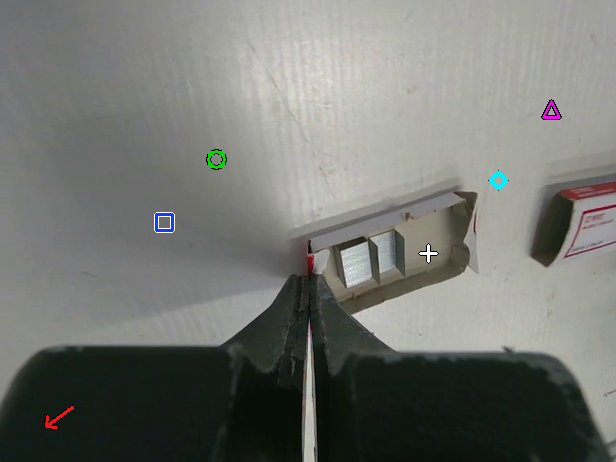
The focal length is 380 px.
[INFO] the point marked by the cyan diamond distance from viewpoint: 16 cm.
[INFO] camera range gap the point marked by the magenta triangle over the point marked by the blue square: 3 cm.
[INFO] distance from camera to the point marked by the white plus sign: 17 cm.
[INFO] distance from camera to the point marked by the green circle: 12 cm.
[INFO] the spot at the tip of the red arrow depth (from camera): 3 cm.
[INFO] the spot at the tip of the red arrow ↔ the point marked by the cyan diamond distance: 17 cm.
